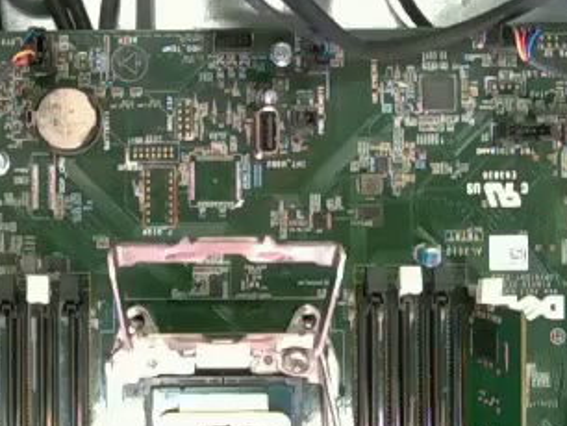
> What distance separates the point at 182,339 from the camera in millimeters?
238 mm
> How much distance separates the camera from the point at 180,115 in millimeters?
241 mm
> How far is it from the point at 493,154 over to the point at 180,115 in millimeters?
104 mm
